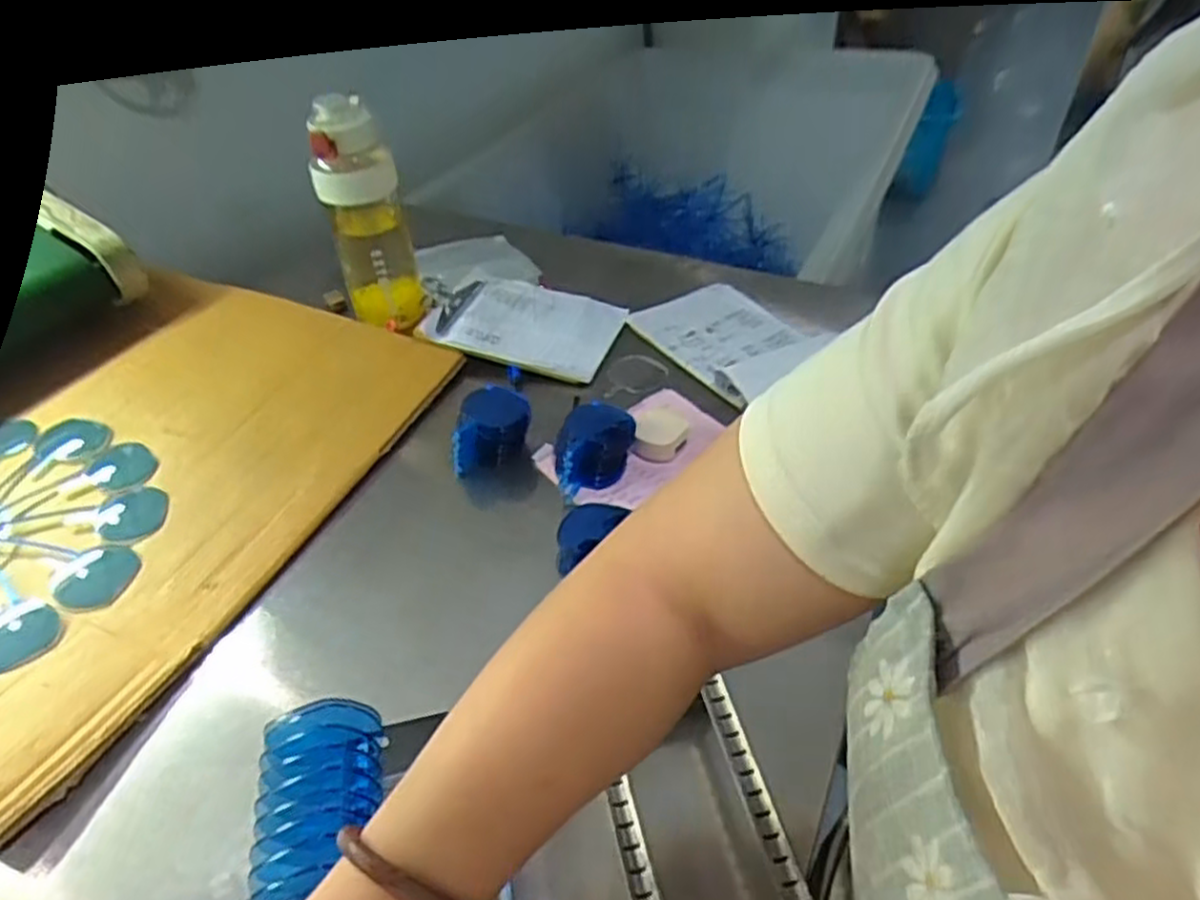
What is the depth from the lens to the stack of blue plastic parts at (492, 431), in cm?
74.5
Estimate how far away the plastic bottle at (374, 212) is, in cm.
87.8
